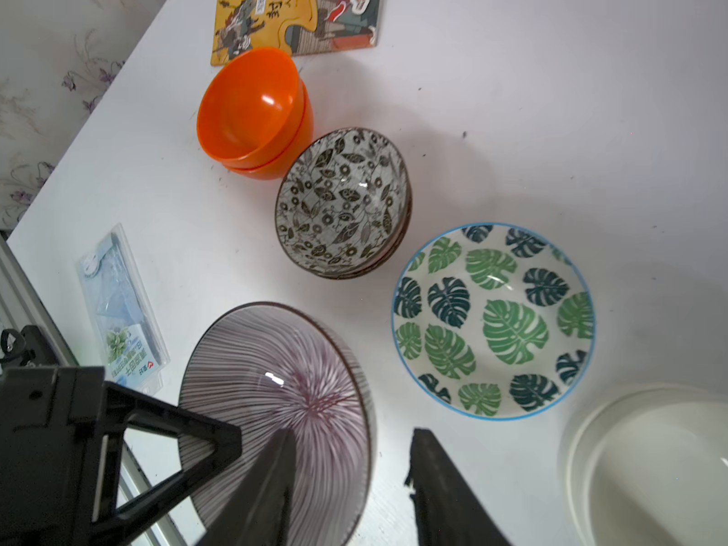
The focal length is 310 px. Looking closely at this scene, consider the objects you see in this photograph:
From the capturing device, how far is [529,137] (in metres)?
0.29

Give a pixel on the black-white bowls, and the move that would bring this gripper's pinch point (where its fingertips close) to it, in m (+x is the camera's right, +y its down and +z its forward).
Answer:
(342,202), offset (-0.016, -0.113, 0.197)

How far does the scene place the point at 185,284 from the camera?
1.166 ft

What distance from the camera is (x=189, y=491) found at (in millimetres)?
146

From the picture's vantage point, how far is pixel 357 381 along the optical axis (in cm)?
14.0

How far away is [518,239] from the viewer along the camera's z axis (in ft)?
0.71

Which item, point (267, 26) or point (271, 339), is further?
point (267, 26)

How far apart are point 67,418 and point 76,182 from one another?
50.1 cm

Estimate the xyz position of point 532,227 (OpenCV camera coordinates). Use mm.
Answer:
(145, -37, 274)

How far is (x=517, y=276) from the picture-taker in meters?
0.24

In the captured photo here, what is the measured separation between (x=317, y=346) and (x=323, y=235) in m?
0.14

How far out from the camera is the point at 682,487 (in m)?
0.20

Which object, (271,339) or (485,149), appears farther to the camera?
(485,149)

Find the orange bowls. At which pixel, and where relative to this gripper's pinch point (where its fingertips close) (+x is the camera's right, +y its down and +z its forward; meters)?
(253, 108), offset (-0.115, -0.214, 0.226)

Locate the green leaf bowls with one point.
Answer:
[493, 321]

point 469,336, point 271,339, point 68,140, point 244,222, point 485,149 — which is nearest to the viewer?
point 271,339

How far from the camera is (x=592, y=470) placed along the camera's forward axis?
0.540 feet

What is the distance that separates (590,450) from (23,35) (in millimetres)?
755

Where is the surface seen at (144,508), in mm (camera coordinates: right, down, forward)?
(-95, 95, 127)

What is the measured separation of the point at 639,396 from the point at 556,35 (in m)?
0.30
